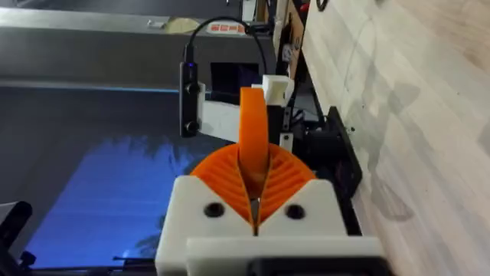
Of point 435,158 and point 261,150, point 435,158 is lower.
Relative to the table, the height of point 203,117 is 27.0 centimeters.
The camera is 21.2 centimeters above the table.
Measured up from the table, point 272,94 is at 16.9 centimeters.
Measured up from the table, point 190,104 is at 29.2 centimeters.
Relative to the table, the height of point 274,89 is 16.8 centimeters.
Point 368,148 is 0.0 centimeters above the table.
